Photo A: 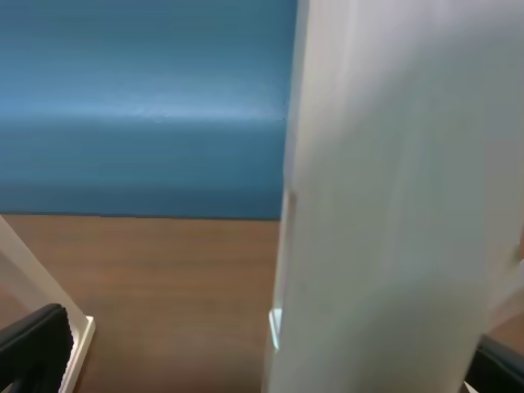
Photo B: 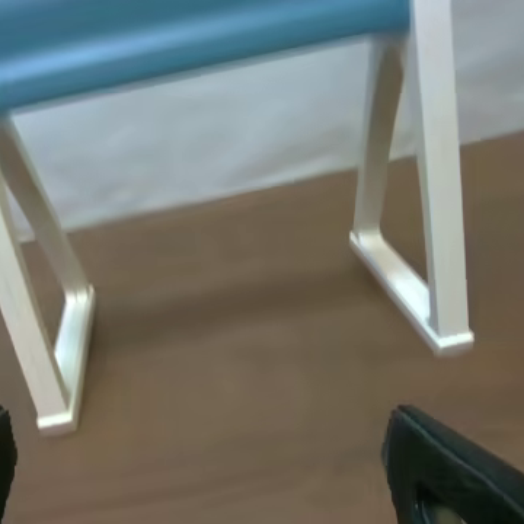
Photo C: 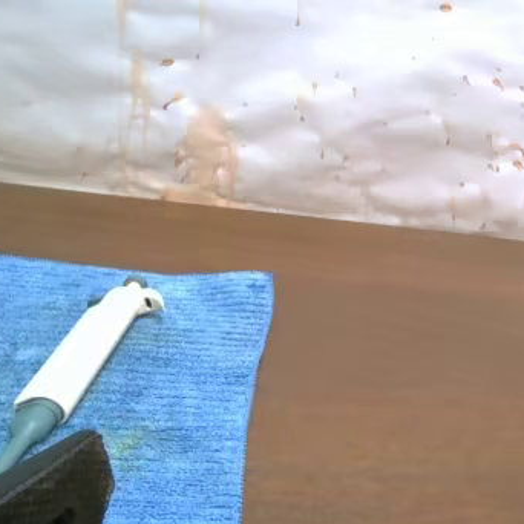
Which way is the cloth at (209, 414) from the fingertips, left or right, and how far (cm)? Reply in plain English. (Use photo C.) The off-center distance of the cloth at (209, 414) from the gripper centerline is 9.2 cm left.
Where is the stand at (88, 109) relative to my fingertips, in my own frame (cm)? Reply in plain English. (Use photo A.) I can touch the stand at (88, 109) with my fingertips by moving 3.1 cm left, 5.8 cm up and 0.2 cm forward.
